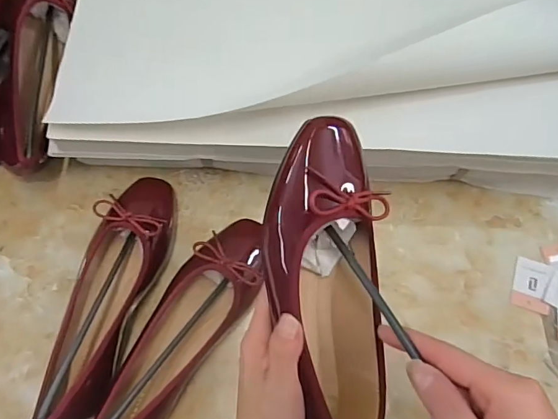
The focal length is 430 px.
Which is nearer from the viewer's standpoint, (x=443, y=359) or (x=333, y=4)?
(x=443, y=359)

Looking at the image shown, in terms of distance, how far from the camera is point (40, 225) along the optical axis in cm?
45.6

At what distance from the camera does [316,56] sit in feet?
1.720

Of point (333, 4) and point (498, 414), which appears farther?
point (333, 4)

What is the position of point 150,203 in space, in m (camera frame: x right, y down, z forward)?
(-0.128, -0.006, 0.431)

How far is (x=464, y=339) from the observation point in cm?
42.5

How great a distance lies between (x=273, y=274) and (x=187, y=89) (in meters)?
0.287

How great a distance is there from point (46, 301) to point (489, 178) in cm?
47.7

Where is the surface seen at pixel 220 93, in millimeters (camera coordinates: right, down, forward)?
(-70, -137, 516)

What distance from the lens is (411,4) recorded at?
49.8 centimetres

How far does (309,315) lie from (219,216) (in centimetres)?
17.2

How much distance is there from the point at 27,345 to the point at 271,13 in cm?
44.0

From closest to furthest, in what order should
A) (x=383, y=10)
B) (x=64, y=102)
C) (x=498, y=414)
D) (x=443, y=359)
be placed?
(x=498, y=414) < (x=443, y=359) < (x=64, y=102) < (x=383, y=10)

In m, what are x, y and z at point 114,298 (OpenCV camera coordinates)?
(-0.161, 0.087, 0.420)

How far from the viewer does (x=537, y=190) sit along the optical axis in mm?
479

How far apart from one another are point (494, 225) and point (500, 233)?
0.010 meters

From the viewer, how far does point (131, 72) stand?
18.29 inches

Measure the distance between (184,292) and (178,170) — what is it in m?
0.138

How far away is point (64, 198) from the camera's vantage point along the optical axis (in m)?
0.466

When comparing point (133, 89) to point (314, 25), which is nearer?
point (133, 89)

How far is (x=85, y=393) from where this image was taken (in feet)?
1.197

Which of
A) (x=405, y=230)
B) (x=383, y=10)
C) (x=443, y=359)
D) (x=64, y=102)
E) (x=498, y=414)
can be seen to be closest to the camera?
(x=498, y=414)

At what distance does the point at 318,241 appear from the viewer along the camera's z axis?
320 mm
